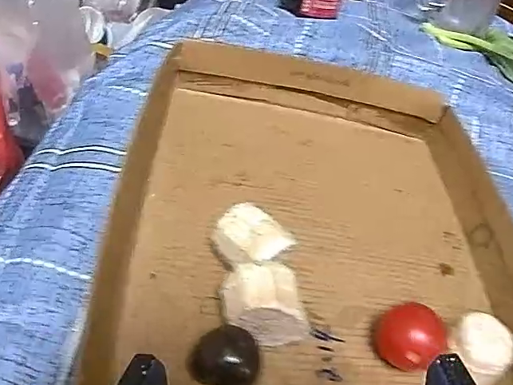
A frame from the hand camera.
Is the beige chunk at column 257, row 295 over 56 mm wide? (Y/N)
N
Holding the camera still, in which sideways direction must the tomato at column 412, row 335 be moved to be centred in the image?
left
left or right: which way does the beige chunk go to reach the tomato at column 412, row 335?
right
